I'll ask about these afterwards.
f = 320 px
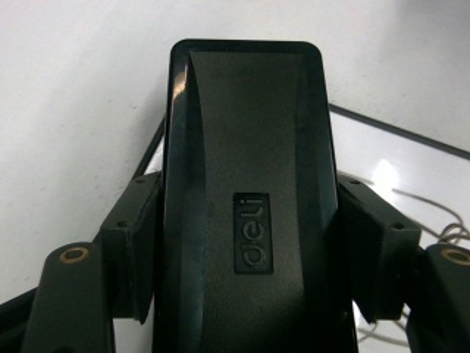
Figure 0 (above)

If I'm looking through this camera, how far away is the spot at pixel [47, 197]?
12.3 cm
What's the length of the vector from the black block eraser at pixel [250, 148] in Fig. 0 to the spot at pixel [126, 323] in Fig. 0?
6.7 cm
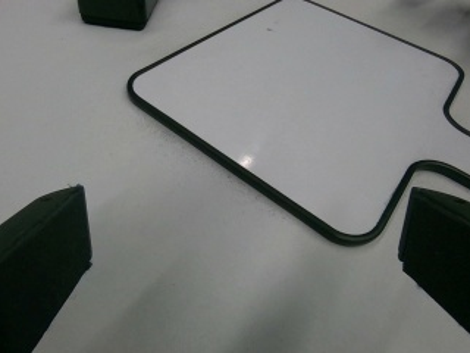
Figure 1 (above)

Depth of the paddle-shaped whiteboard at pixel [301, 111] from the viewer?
19.8 cm
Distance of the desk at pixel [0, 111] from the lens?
16.8 cm
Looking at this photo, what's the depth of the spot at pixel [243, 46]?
23.6 cm
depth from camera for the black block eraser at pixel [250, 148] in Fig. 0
8.5 cm
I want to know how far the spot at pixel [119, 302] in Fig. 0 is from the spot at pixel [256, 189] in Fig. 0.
4.1 cm
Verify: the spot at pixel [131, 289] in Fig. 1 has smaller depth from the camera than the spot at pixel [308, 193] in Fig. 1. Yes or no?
yes
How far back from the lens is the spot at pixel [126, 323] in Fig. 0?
9.8 cm
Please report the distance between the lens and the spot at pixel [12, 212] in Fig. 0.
12.1 cm
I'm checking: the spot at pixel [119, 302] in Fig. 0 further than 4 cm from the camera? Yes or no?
yes
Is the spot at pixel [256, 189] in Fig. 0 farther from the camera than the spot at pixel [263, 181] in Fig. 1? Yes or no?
no
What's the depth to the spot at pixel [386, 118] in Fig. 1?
20.4 cm
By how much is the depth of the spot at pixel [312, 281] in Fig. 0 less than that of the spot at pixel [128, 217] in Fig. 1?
6.4 cm
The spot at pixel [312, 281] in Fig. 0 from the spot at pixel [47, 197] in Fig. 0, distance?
10.6 cm
